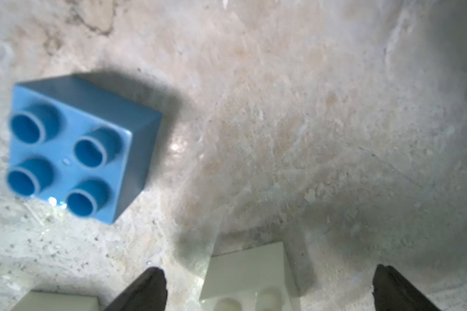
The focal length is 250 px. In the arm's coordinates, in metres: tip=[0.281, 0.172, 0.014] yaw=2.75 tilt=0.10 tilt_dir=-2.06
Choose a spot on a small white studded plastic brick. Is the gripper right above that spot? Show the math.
Small white studded plastic brick: at (250, 302)
Going straight down, the gripper lands at: (266, 279)
Offset right in the picture ≈ -0.006 m
Offset up in the picture ≈ 0.001 m
Picture right, in the arm's axes = (cos(yaw), sin(yaw)) = (cos(2.75), sin(2.75)) = (-0.924, 0.382)
Picture up, in the arm's axes = (-sin(yaw), cos(yaw)) = (-0.382, -0.924)
Move = offset right * picture right + offset up * picture up = -0.006 * (-0.924, 0.382) + 0.001 * (-0.382, -0.924) = (0.005, -0.003) m
Target = tip + move = (0.281, 0.172) + (0.005, -0.003) = (0.286, 0.169) m
Distance to move = sqrt(0.005^2 + (-0.003)^2) = 0.006 m
Lined up (within 0.02 m)? 0.006 < 0.02, so yes
